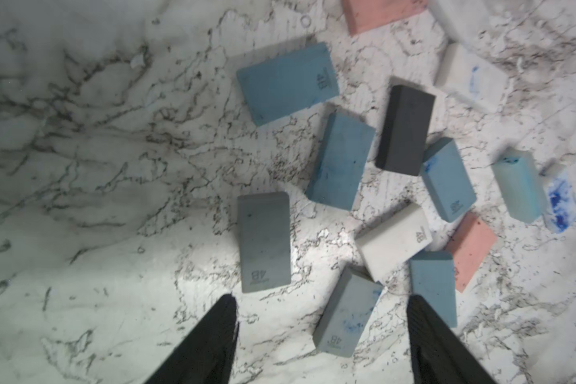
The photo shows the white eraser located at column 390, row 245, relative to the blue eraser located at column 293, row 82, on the right.
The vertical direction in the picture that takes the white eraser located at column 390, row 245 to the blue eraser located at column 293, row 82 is up.
